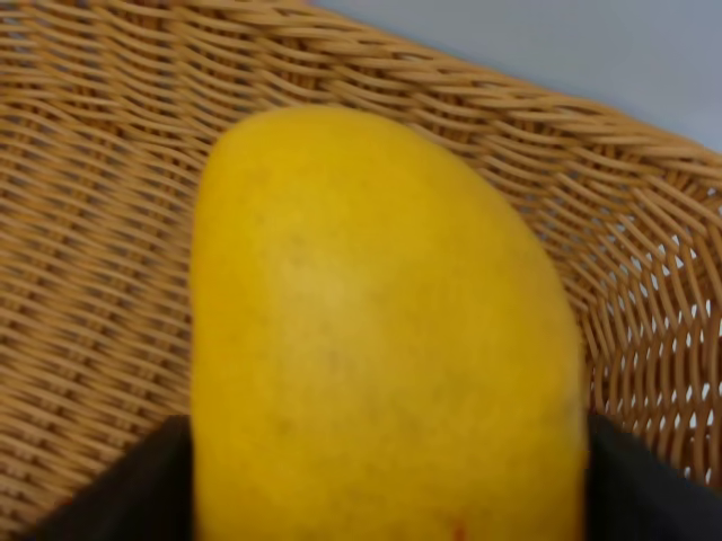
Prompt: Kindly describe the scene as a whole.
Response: A large, rounded yellow object that looks like a mango fills the centre of the view. Behind it is a woven wicker basket in a light brown colour, with a plain pale grey surface visible beyond the rim. Dark, blurry shapes appear at the lower left and lower right edges.

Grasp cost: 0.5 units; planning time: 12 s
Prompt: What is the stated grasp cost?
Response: 0.5 units

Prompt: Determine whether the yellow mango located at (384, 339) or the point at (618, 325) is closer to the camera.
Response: the yellow mango located at (384, 339)

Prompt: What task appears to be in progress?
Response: Picking or placing a yellow object at a basket

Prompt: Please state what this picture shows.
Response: The picture shows a close view of a smooth, rounded yellow object resembling a mango, in front of a woven brown basket.

